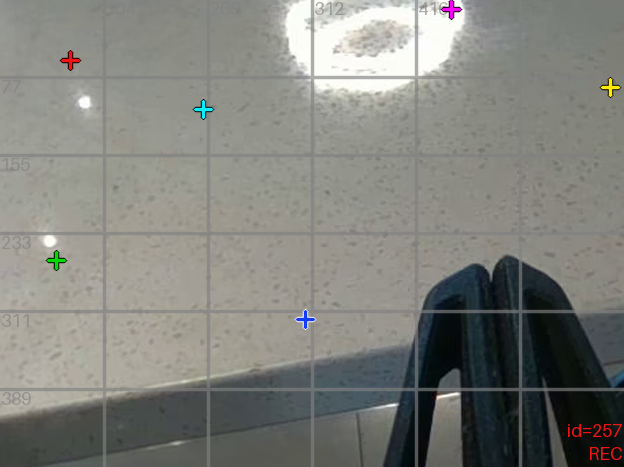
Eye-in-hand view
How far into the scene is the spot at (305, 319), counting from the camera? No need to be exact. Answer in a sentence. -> Its depth is about 40 cm.
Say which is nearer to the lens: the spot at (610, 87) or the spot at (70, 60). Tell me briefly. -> The spot at (610, 87), it seems.
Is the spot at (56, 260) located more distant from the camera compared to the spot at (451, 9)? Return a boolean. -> False
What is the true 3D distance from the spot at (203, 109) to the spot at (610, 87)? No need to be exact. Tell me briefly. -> ~23 cm
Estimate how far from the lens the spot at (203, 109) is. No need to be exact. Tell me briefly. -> Depth: 53 cm.
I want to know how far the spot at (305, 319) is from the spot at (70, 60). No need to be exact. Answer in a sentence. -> That's roughly 29 cm.
